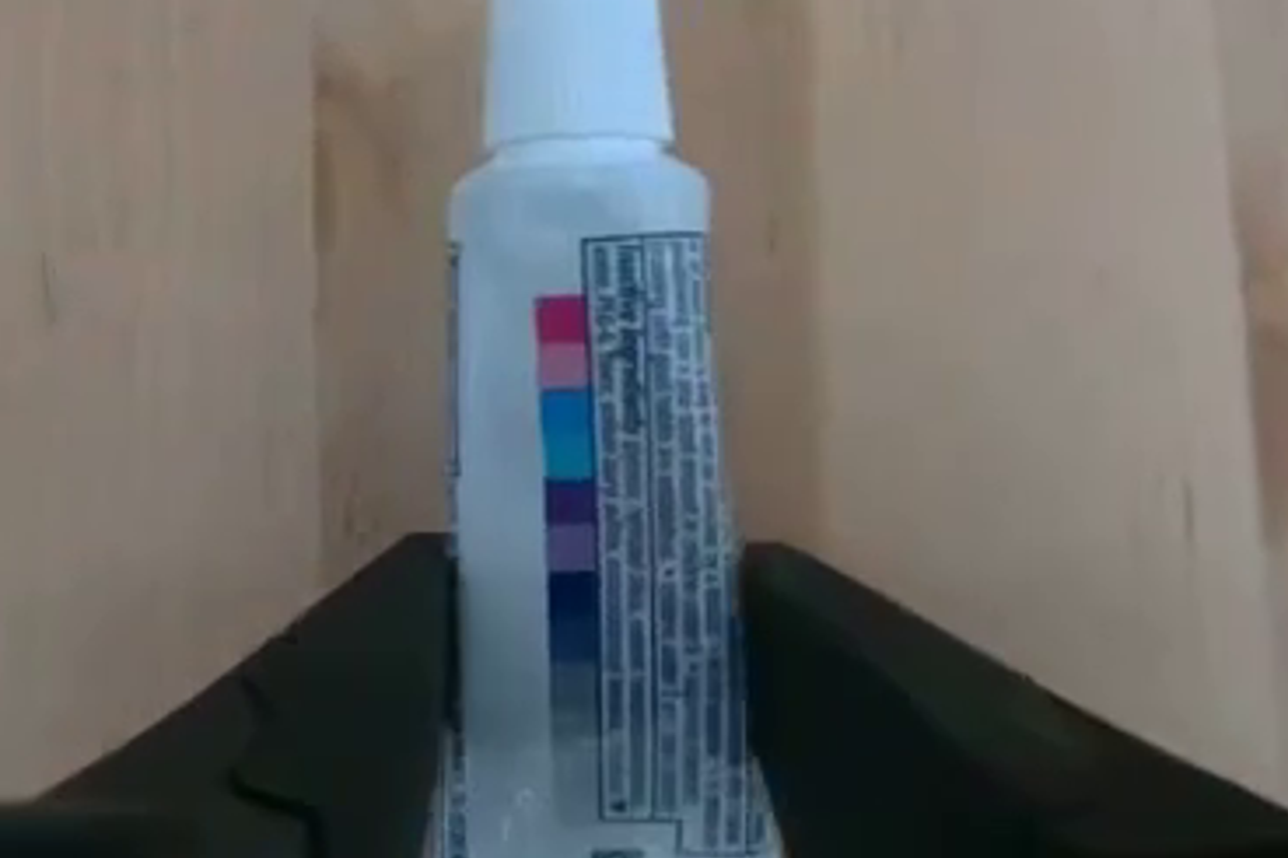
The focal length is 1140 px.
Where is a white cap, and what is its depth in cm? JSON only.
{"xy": [579, 75], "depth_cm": 9.5}
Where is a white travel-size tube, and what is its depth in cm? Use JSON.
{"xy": [603, 849], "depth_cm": 9.1}
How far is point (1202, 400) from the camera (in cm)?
10.7
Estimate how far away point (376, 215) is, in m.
0.112
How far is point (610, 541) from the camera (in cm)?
9.2
